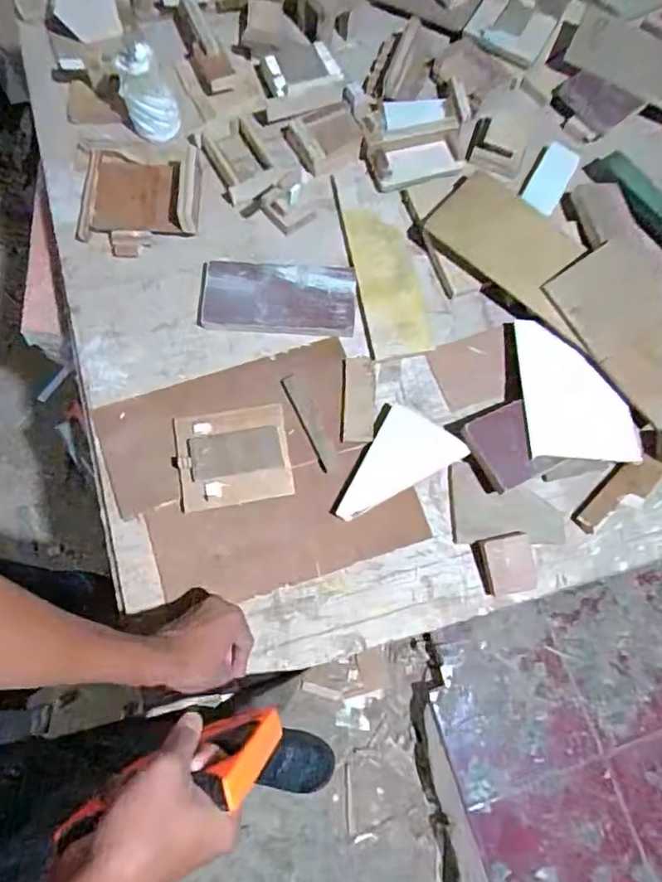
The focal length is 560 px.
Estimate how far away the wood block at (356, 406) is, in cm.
69.2
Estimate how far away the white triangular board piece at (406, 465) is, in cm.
67.5
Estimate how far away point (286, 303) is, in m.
0.721
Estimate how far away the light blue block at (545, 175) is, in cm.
79.6
